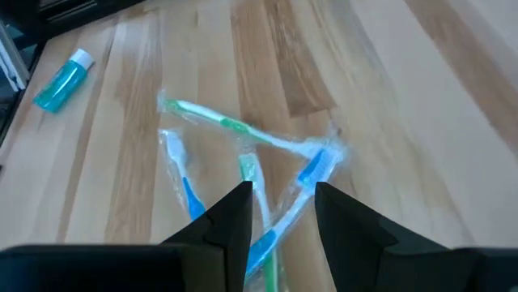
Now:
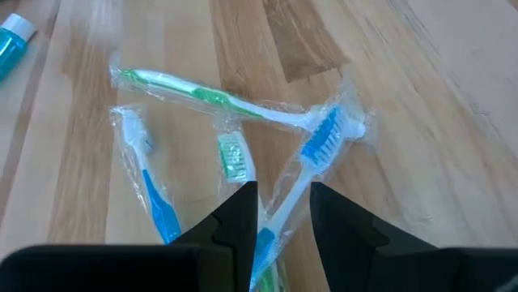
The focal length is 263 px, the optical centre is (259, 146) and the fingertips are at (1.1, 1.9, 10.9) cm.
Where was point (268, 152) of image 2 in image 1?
[275, 170]
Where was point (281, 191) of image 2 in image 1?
[284, 203]
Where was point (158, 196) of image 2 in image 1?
[193, 197]
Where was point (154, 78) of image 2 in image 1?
[191, 107]
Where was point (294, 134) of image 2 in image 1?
[294, 157]
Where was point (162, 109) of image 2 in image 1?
[195, 132]
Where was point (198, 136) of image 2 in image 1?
[223, 154]
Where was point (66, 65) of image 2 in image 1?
[119, 91]
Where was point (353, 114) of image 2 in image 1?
[336, 146]
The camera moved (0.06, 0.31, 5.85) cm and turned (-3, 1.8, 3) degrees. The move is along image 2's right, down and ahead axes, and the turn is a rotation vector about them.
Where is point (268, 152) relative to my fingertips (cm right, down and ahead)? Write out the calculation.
In image 1: (275, 170)
Lens distortion: small
With the camera's turn undone = (275, 170) rotated by (3, -1.8, -3) degrees = (268, 155)
Disparity in y = 155 - 152 = 3 px, too small to triangulate
Depth: about 15.1 cm
Right of the camera = (x - centre x) * depth / focal length = (268 - 259) * 15.1 / 263 = 0.5 cm
Down from the camera = (y - centre y) * depth / focal length = (152 - 146) * 15.1 / 263 = 0.3 cm
From the fingertips = (right, down, depth) - fingertips = (0.5, 0.3, 15.1) - (1.1, 1.9, 10.9) = (-0.6, -1.6, 4.2) cm
If I closed now, would that point be between the fingertips? no
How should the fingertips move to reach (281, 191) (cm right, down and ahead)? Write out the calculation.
In image 1: (284, 203)
Lens distortion: small
With the camera's turn undone = (284, 203) rotated by (3, -1.8, -3) degrees = (278, 187)
Disparity in y = 187 - 191 = -4 px, too small to triangulate
Depth: about 13.9 cm
Right of the camera = (x - centre x) * depth / focal length = (281 - 259) * 13.9 / 263 = 1.2 cm
Down from the camera = (y - centre y) * depth / focal length = (191 - 146) * 13.9 / 263 = 2.4 cm
From the fingertips = (right, down, depth) - fingertips = (1.2, 2.4, 13.9) - (1.1, 1.9, 10.9) = (0.1, 0.5, 3.0) cm
If I closed now, would that point be between the fingertips? no
